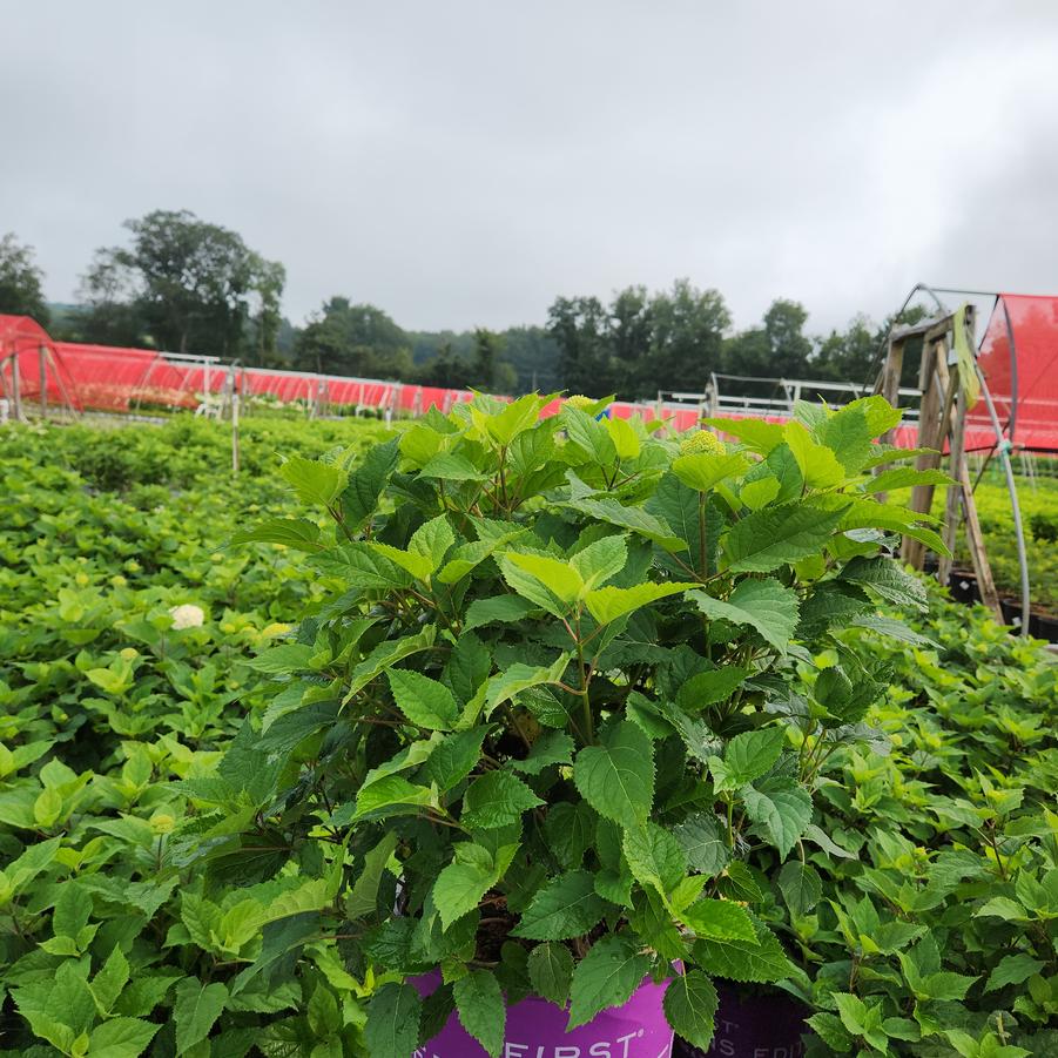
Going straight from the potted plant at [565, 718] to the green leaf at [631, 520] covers 19.0 cm.
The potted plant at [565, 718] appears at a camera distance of 93.1 cm.
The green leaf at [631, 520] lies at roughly 94.6 cm from the camera.
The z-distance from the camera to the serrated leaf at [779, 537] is 94.9 cm.
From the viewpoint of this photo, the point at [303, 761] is 103.4 cm away.
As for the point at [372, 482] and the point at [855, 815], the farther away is the point at [855, 815].
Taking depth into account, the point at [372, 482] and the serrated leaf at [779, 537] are 40.0 cm apart.
